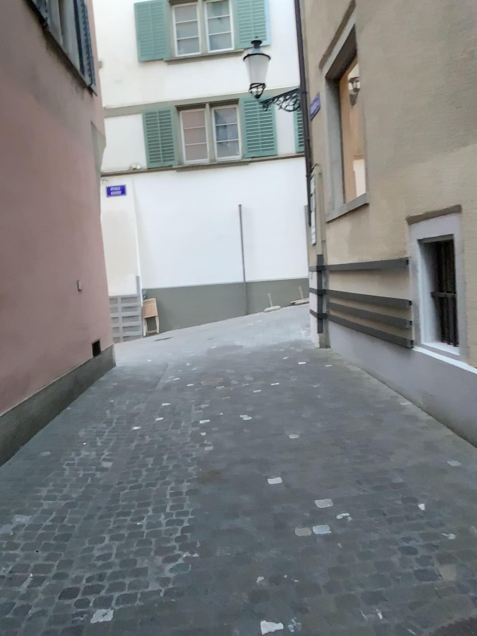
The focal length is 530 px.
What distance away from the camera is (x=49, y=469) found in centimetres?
397

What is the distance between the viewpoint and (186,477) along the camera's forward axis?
3723 mm

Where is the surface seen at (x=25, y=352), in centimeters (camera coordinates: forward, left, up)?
(467, 186, -36)

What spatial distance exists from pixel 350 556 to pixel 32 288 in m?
3.63

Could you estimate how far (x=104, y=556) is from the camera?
275cm

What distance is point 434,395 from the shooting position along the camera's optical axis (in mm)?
4324

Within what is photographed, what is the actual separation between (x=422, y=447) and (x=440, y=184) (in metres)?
1.94

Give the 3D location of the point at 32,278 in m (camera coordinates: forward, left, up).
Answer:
(4.89, 1.87, 0.30)

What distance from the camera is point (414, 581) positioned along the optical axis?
2.29 m

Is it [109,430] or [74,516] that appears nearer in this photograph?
[74,516]

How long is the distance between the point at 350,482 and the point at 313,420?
135 centimetres

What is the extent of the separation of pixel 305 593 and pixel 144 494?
1509 mm

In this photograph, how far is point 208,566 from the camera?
256 cm

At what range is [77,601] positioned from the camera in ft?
7.87

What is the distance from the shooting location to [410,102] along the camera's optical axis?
14.5ft

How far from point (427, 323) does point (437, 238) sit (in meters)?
0.79

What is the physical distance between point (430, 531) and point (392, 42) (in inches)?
159

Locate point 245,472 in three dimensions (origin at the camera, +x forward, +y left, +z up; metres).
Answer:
(3.69, -0.06, -1.11)

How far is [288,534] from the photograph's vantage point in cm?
279
